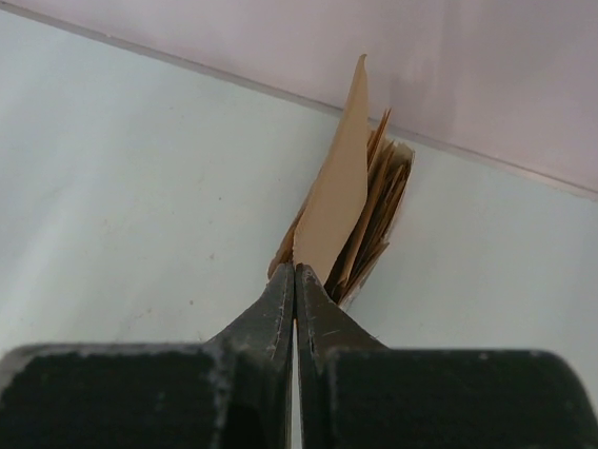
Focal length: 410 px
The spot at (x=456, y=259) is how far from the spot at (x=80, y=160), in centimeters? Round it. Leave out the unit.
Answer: 45
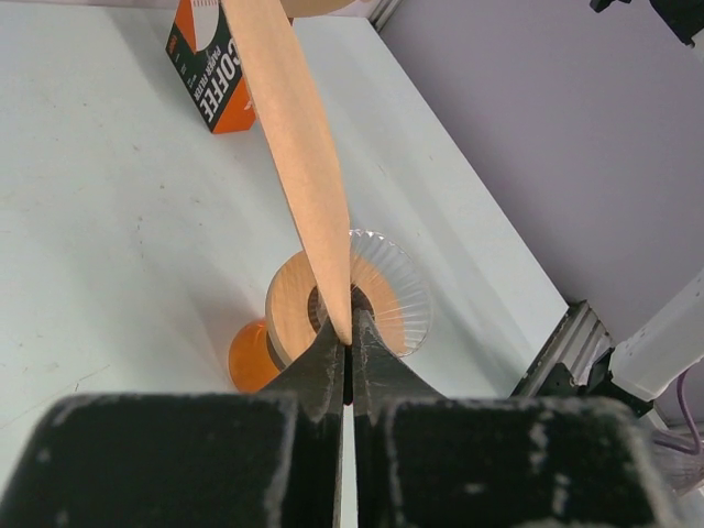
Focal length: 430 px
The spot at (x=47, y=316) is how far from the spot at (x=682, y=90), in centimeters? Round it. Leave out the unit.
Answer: 87
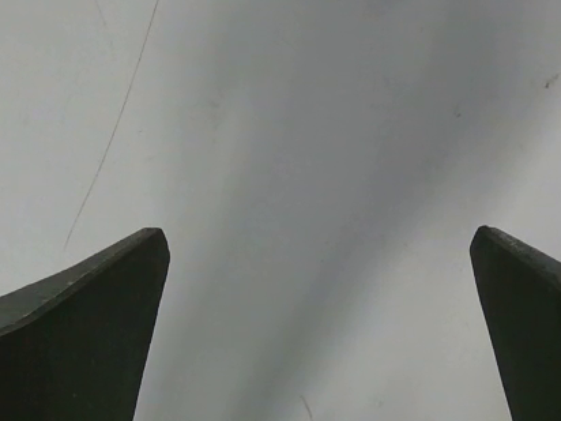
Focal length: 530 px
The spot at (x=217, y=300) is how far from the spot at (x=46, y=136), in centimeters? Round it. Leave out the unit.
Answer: 12
